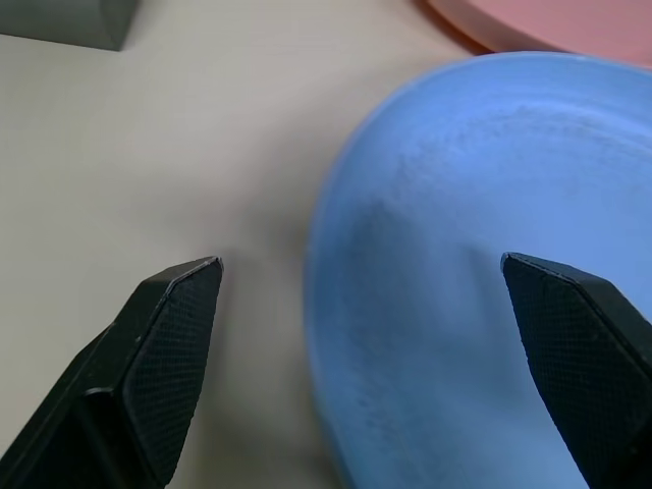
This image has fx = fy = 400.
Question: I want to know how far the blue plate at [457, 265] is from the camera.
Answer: 13.3 centimeters

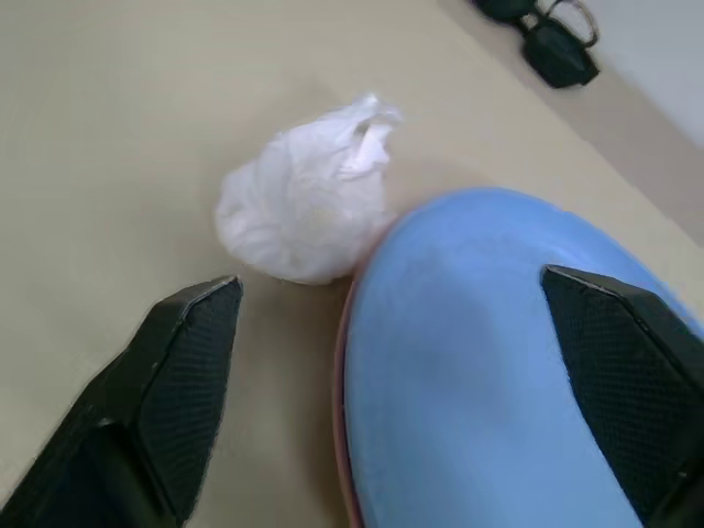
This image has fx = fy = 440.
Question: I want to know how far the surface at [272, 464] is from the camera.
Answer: 12.9 centimeters

